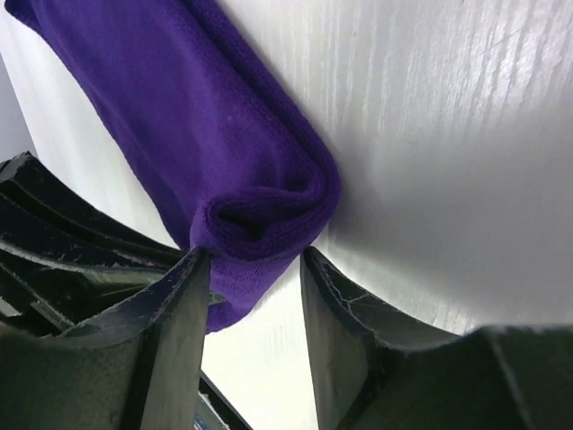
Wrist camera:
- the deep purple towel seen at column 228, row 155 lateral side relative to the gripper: Left.
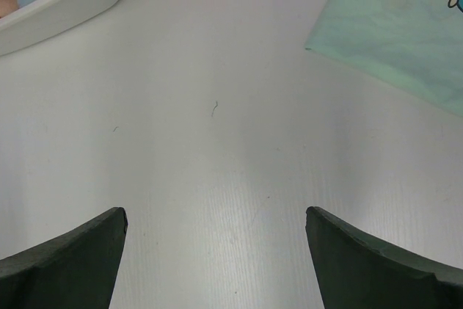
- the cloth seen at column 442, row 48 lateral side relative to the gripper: Right.
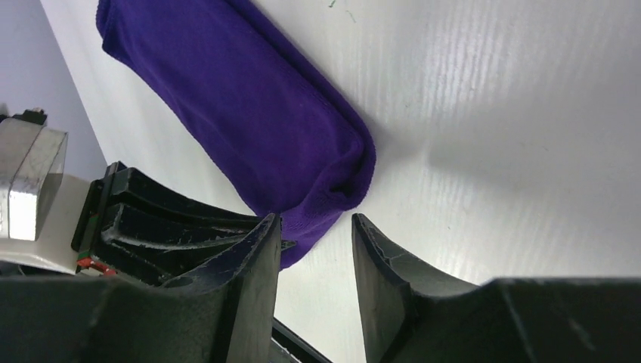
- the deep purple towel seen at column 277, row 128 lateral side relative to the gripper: Left.
